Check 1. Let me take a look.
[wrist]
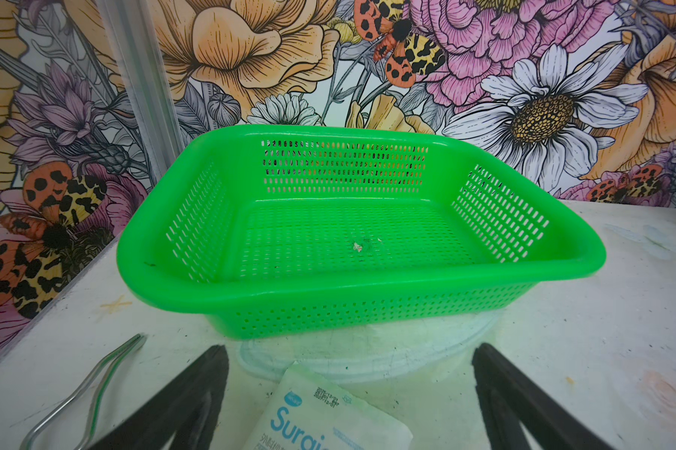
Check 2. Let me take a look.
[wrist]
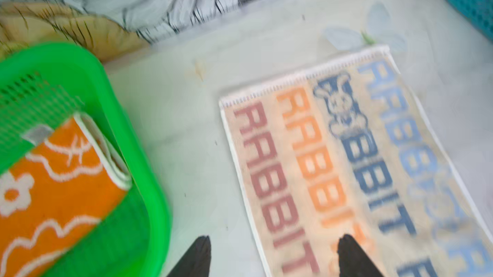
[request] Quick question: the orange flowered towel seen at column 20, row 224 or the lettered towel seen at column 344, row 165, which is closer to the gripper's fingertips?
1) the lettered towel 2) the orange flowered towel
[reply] 1)
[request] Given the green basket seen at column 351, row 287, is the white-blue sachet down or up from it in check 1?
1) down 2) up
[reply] 1)
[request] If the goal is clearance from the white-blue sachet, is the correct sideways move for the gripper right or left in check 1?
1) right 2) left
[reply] 1)
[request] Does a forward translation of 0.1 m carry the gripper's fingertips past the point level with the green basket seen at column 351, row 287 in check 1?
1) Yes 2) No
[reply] 1)
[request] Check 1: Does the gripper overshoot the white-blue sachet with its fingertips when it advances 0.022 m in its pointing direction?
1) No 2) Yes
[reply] 1)
